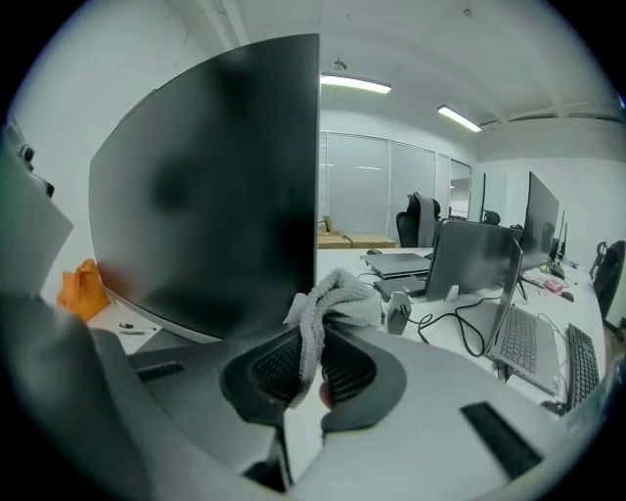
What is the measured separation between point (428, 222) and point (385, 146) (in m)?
2.21

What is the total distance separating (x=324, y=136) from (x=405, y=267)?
8.655 feet

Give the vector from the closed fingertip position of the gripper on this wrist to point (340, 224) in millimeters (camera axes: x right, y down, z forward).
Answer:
(463, -506, 2581)

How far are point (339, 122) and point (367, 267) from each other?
277.9 centimetres

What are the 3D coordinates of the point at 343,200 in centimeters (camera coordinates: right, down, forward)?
(49.6, -88.0, 256.2)

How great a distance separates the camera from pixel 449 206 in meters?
2.70

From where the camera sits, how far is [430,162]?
240.6 cm

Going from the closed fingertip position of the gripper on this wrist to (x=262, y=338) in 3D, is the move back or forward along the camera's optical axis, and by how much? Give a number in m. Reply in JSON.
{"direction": "back", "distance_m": 0.031}

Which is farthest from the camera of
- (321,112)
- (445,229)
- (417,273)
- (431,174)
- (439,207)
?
(431,174)

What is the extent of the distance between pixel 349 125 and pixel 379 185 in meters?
1.23

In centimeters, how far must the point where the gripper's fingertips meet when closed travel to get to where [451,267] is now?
47.7

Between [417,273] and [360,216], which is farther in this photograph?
[360,216]

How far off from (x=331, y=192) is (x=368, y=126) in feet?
4.83

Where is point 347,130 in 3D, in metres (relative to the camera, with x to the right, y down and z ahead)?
(0.565, -2.122, 2.211)

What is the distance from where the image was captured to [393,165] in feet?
7.93

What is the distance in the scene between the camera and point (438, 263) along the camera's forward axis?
1.166ft

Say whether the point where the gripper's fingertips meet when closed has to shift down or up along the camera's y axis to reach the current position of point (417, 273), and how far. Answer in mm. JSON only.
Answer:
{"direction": "down", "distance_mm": 49}

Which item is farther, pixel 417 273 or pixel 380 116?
pixel 380 116

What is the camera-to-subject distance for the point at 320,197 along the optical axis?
8.282 feet

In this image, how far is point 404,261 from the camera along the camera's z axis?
2.194 feet

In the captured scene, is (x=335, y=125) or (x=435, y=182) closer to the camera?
(x=335, y=125)

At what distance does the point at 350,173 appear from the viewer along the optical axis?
7.987 feet

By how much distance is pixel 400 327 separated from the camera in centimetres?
25.5

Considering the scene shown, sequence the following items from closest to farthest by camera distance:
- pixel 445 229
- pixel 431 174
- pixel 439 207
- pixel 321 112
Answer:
pixel 445 229 → pixel 439 207 → pixel 321 112 → pixel 431 174

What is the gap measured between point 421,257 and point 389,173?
2415mm

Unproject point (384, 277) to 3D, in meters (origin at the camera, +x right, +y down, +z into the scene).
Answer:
(0.266, 0.109, 0.539)

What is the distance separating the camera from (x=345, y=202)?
8.438ft
